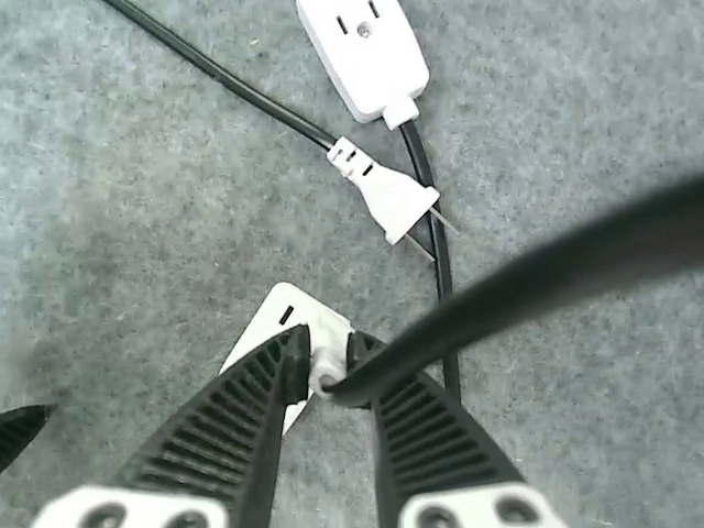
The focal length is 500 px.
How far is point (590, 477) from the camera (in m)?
0.186
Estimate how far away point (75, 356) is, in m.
0.185
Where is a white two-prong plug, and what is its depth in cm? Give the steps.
Pixel: (387, 200)
Opposite edges: (346, 139), (417, 221)
Span in pixels = sqrt((417 - 346)**2 + (221 - 139)**2) = 108 px
True span ~ 3.8 cm
Depth = focal length * true span / span in pixels = 500 * 3.8 / 108 = 17.6 cm
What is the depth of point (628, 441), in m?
0.187
